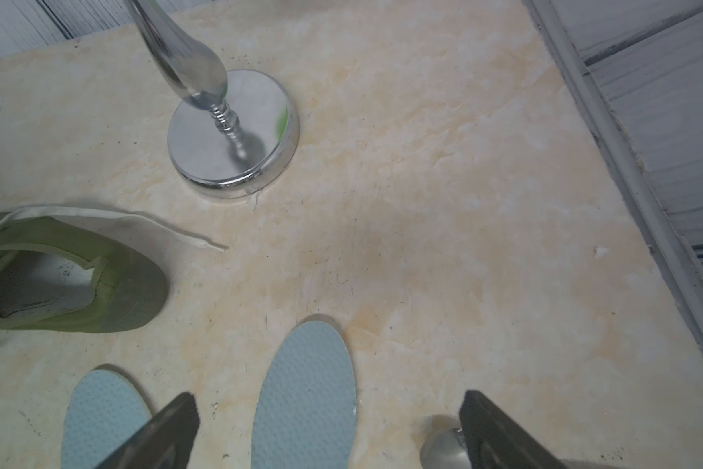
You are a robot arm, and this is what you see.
Image-frame vertical shift to point the jaws at the small metal knob at (x=443, y=446):
down
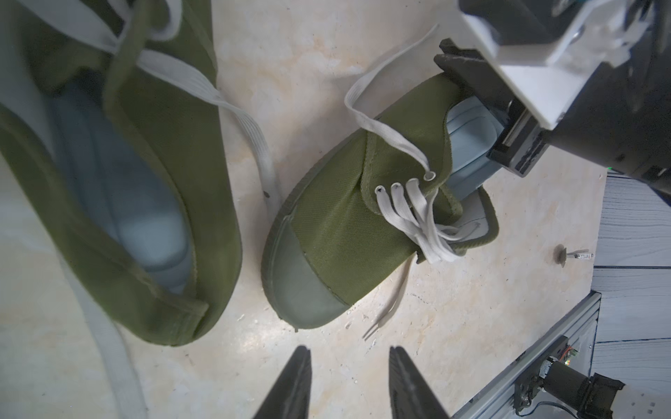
Image-frame vertical shift to point the jaws at the olive green shoe at (x=337, y=225):
up
